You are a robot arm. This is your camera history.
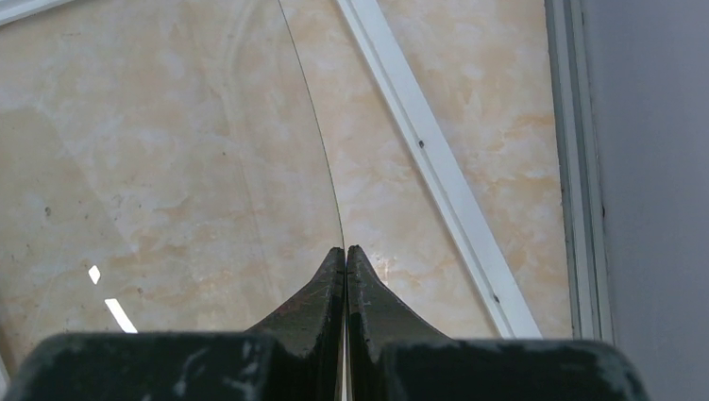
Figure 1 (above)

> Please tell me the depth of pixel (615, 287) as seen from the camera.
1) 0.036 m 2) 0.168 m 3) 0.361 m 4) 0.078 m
3) 0.361 m
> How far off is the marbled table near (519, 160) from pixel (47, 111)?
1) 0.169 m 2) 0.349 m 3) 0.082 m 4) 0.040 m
2) 0.349 m
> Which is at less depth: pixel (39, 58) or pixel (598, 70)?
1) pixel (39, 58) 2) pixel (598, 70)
1) pixel (39, 58)
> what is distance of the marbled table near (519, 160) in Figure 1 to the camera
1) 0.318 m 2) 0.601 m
1) 0.318 m
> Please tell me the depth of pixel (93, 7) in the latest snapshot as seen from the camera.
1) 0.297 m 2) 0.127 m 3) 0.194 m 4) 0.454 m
1) 0.297 m
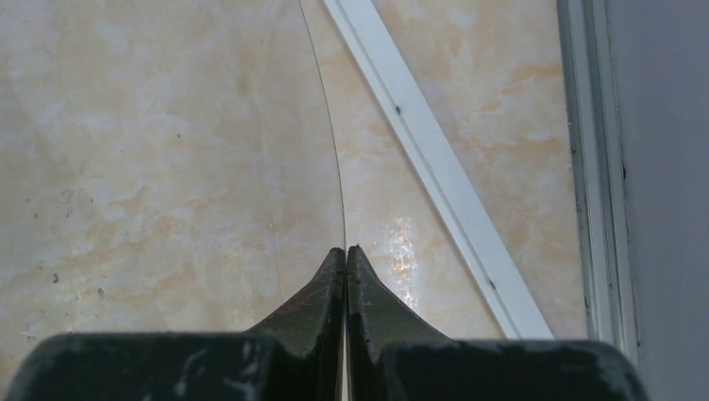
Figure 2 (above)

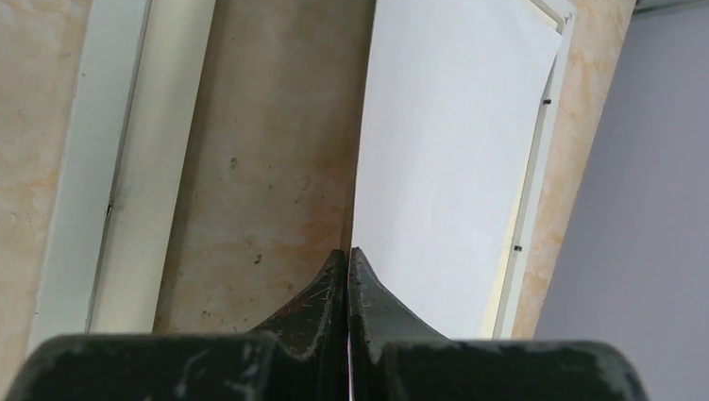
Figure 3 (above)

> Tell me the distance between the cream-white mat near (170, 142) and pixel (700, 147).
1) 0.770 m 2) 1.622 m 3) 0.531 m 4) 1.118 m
3) 0.531 m
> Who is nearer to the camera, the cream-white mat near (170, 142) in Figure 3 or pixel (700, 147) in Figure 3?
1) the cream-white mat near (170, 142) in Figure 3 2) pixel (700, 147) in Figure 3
1) the cream-white mat near (170, 142) in Figure 3
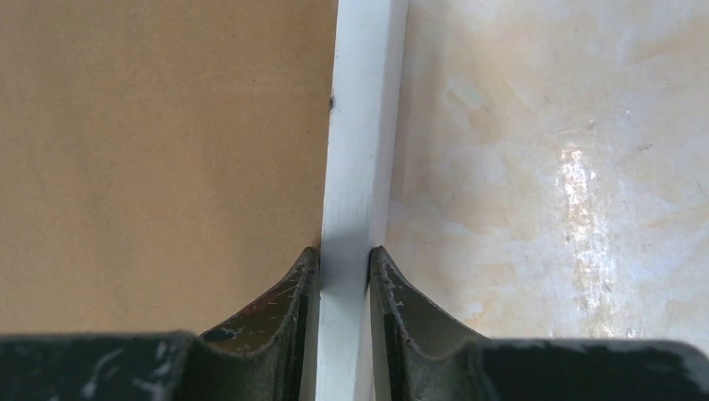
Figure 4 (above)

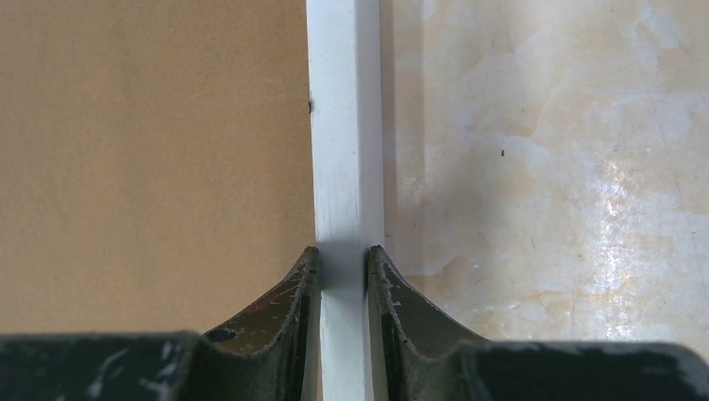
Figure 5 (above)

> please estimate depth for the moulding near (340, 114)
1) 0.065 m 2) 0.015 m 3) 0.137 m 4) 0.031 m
3) 0.137 m
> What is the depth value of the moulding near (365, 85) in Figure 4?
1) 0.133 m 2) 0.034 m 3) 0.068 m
1) 0.133 m
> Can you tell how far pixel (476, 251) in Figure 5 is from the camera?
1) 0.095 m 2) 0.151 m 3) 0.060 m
2) 0.151 m
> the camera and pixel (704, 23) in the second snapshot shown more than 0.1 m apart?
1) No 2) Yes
2) Yes
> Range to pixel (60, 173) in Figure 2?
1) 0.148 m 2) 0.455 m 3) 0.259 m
3) 0.259 m
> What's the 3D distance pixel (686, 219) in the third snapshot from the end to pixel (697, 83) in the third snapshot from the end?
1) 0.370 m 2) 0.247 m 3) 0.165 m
3) 0.165 m
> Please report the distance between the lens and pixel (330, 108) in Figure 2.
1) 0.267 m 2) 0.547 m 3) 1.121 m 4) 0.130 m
1) 0.267 m
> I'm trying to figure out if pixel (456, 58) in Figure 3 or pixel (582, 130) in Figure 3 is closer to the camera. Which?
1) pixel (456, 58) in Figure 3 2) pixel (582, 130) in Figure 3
1) pixel (456, 58) in Figure 3
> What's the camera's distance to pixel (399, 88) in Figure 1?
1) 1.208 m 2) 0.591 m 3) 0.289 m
3) 0.289 m
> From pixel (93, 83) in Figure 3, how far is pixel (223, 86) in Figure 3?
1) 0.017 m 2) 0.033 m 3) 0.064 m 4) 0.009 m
3) 0.064 m
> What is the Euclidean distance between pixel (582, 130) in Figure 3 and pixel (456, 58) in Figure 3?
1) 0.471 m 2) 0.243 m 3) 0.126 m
2) 0.243 m
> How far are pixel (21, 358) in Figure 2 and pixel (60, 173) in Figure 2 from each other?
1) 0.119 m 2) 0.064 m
1) 0.119 m
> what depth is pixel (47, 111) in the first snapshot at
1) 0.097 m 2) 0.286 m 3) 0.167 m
2) 0.286 m
